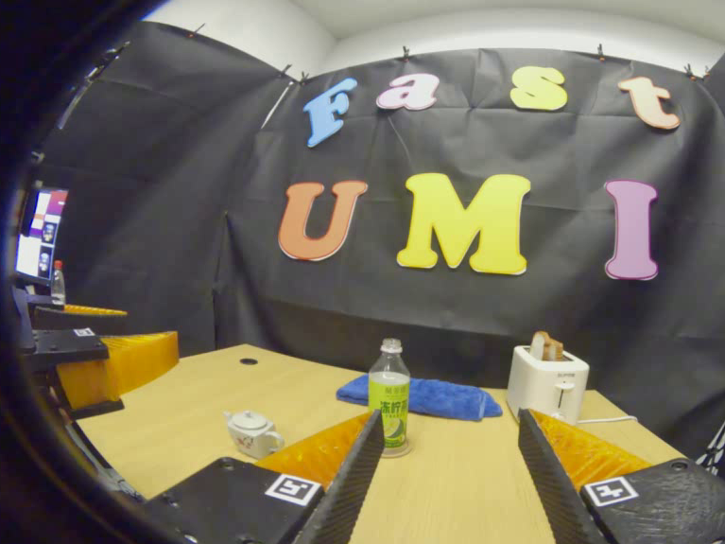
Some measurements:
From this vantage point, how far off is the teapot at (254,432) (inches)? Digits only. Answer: 14.2
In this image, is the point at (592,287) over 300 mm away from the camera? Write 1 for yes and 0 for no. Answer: 1
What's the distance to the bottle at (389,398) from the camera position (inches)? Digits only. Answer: 15.9
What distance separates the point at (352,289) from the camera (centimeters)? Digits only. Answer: 93.5
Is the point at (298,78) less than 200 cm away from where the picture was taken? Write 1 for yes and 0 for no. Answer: 1
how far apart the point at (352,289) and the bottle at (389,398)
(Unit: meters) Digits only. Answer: 0.553
